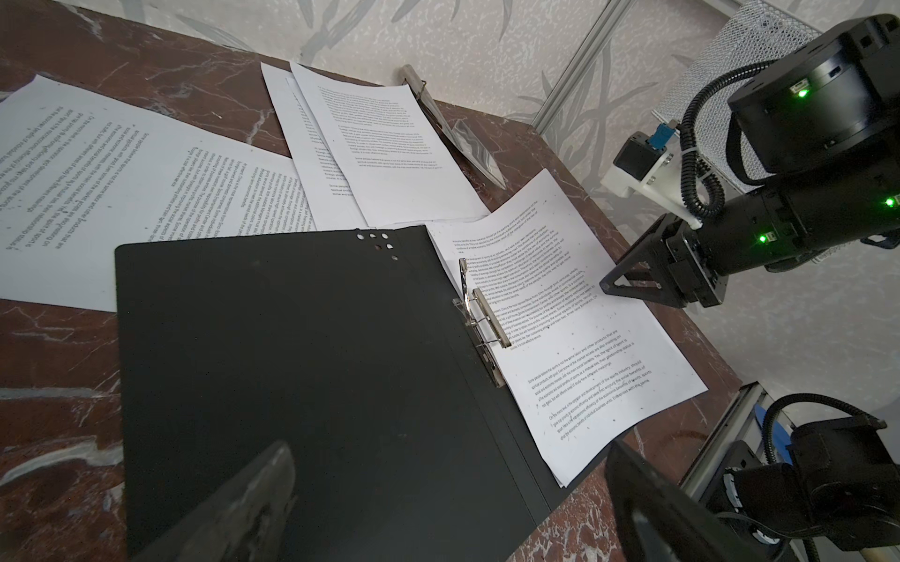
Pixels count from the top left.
Someone facing the camera is told to glance toward the black cover at pixel <298, 338>. With 12 o'clock straight ahead, should they glance nearer 9 o'clock or 3 o'clock?
3 o'clock
If the robot turns its camera a little to the right, does the black cover at pixel <298, 338> move toward the middle of the view?
no
